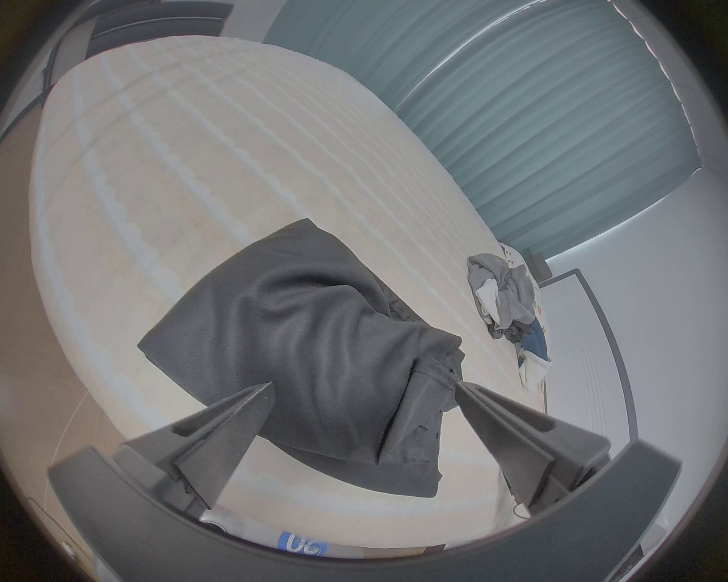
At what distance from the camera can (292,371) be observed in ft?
0.40

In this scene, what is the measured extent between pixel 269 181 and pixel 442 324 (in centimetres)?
32.0

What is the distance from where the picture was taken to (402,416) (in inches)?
6.04

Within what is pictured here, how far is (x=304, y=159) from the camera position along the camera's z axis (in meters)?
0.25

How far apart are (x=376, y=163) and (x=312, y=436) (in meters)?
0.47

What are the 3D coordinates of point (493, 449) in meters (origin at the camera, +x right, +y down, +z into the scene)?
(0.051, 0.062, 0.055)

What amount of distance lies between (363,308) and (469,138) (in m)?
1.60

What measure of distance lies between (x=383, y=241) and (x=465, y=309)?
237 mm

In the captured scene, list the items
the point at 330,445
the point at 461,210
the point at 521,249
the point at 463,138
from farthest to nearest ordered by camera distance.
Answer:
the point at 521,249
the point at 463,138
the point at 461,210
the point at 330,445

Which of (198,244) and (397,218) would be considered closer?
(198,244)

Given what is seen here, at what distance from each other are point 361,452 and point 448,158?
5.535 feet

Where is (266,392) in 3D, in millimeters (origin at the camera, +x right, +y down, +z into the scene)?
(-48, 51, 86)

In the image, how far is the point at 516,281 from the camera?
437 mm

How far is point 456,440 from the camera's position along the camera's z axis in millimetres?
232

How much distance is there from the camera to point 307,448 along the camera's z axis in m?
0.12

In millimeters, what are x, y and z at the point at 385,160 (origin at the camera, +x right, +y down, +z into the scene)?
(54, -320, 427)

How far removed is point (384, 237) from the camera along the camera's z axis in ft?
0.96

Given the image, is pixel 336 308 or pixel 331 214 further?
pixel 331 214

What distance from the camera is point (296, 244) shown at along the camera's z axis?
0.17m

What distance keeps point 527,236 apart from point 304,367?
1.93m

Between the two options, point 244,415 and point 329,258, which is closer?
point 244,415

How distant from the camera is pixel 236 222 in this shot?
0.16 meters

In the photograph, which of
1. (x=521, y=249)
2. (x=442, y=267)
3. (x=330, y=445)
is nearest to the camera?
(x=330, y=445)
